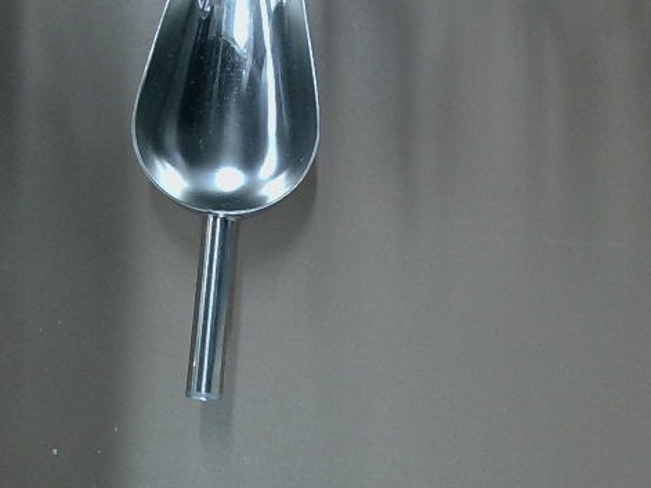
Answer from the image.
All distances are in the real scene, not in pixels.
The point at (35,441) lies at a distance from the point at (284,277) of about 17.2 cm.
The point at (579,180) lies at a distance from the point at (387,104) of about 12.5 cm.
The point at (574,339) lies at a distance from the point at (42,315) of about 31.6 cm.
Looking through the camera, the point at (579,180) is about 39.6 cm away.
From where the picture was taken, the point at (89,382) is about 36.2 cm away.
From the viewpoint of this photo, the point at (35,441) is 35.7 cm away.
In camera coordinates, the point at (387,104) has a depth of 38.4 cm.
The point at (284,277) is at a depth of 37.5 cm.
